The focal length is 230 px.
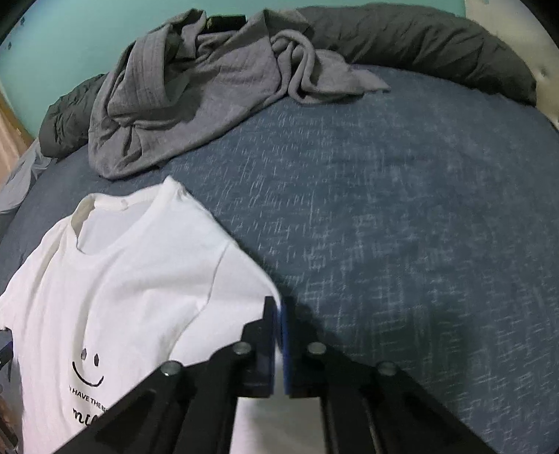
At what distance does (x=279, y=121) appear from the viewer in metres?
0.296

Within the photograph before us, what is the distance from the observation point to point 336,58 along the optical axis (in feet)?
1.023

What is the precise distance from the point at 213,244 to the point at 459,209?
0.213 metres

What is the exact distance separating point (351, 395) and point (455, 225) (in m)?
0.169

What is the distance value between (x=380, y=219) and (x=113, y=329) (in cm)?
23.2

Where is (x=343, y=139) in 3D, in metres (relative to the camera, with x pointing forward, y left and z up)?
(0.243, -0.073, 0.102)

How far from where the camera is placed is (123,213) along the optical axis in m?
0.234

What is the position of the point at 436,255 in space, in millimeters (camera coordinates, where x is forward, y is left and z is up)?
(138, -116, -19)

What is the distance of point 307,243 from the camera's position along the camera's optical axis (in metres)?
0.166

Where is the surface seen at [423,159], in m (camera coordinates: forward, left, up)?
(0.202, -0.154, 0.075)

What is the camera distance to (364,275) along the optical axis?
0.466 ft

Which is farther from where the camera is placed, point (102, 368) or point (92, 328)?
point (92, 328)

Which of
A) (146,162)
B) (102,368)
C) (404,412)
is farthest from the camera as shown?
(146,162)

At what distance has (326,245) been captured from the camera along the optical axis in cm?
16.2

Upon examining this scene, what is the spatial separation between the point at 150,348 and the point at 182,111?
1.214ft

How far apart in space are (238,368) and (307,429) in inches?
2.57

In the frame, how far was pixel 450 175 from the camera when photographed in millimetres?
182

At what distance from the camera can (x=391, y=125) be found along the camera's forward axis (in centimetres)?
25.2

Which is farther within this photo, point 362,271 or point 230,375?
point 362,271

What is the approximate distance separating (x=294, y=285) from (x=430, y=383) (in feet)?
0.370

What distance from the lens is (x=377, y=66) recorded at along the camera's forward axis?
37.7cm

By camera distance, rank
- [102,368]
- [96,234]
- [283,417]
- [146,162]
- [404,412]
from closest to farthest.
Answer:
[404,412] → [283,417] → [102,368] → [96,234] → [146,162]

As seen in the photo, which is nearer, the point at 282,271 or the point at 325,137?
the point at 282,271
